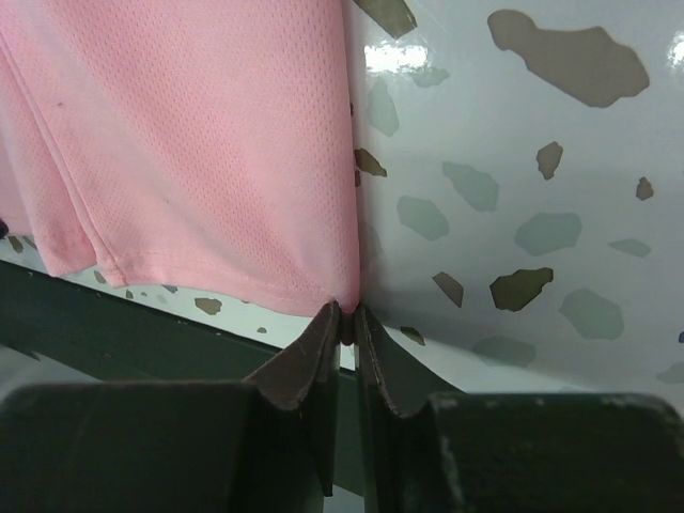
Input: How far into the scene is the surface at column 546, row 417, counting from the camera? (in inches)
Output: The depth is 1.3 inches.
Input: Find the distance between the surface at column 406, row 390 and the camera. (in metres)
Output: Maybe 0.078 metres.
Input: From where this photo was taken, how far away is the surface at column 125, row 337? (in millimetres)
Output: The camera is 260 millimetres from the surface at column 125, row 337.
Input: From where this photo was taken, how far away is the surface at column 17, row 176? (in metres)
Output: It's 0.153 metres away.
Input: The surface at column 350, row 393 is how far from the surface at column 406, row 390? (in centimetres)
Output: Best guess: 11.4 centimetres.
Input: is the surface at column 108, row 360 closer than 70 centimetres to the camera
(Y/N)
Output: Y.
